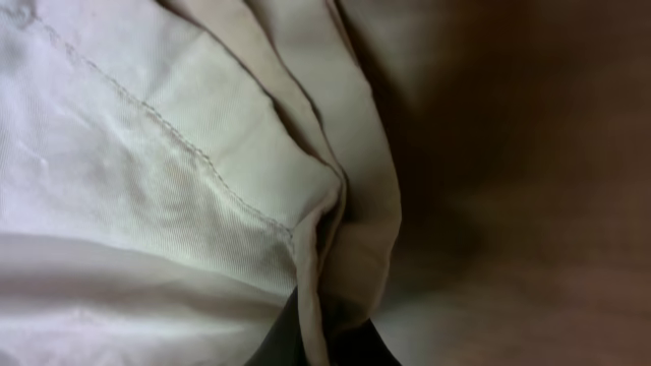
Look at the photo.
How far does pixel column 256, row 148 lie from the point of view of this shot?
Looks like 4.3 inches.

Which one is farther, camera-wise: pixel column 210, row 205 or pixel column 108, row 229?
That would be pixel column 108, row 229.

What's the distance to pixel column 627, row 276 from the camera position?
About 3.6 inches.

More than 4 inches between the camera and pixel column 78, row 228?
yep

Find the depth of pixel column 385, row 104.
About 3.6 inches.

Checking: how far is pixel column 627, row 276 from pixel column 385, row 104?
That's roughly 3.3 inches.

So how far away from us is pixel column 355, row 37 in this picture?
The camera is 3.4 inches from pixel column 355, row 37.

